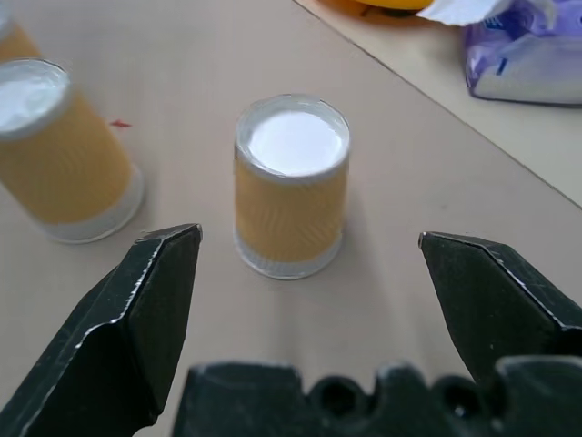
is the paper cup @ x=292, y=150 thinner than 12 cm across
yes
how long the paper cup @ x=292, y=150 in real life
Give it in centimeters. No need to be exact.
around 10 cm
